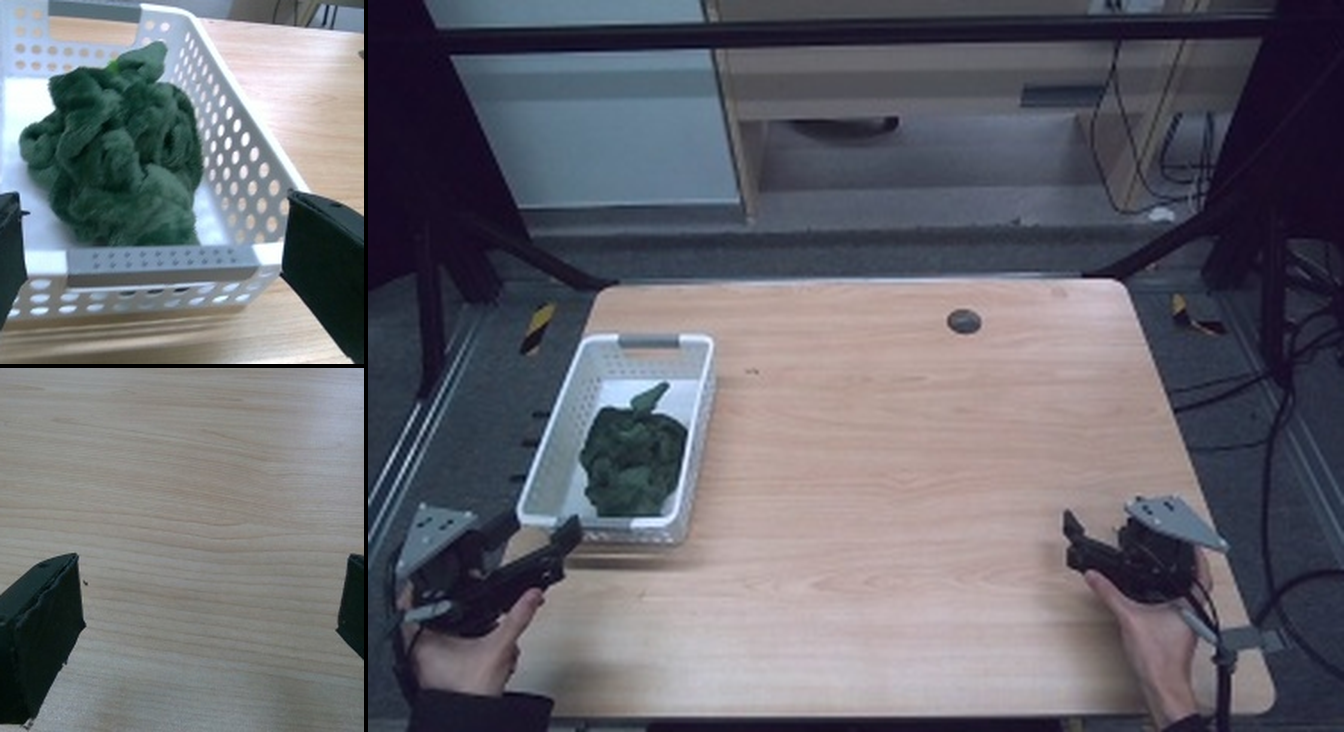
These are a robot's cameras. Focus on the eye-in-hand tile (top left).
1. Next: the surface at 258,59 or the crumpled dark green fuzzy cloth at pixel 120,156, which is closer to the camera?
The crumpled dark green fuzzy cloth at pixel 120,156.
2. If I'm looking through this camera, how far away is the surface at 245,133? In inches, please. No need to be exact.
Approximately 10 in.
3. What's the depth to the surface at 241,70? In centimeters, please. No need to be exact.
Approximately 47 cm.
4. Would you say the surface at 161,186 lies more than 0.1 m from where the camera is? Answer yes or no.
Yes.
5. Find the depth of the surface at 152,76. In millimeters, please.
Approximately 245 mm.
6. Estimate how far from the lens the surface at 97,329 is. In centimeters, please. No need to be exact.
Approximately 20 cm.
